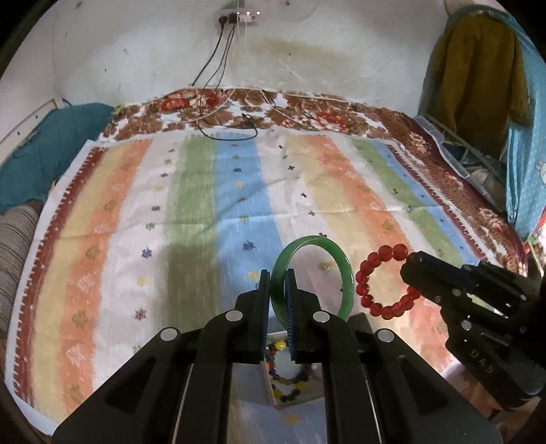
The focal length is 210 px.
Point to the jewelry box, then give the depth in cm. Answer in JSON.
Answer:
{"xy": [293, 386], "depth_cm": 21.8}

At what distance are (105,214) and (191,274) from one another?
267 millimetres

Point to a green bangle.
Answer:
(314, 273)

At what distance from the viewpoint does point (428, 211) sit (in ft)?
1.775

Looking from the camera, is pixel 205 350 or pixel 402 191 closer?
pixel 205 350

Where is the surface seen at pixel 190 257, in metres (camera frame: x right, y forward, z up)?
(-0.146, 0.333, -0.055)

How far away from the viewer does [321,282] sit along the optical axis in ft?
1.103

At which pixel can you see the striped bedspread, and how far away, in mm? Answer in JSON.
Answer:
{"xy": [205, 191], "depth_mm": 445}

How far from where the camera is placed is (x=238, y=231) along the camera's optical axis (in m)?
0.387

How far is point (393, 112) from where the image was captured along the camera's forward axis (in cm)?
94.4

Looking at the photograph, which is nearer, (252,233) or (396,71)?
(252,233)

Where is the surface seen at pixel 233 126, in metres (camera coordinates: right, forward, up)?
(-0.155, 0.689, 0.358)

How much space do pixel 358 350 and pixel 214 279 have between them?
0.286 m

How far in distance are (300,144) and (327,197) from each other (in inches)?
10.37

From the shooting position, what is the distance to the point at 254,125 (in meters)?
0.704

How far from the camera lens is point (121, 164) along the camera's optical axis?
47.4cm

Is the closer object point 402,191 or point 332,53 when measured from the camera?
point 402,191

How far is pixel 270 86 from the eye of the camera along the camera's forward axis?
0.829m

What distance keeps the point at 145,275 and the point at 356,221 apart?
435mm

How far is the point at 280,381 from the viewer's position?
222 millimetres
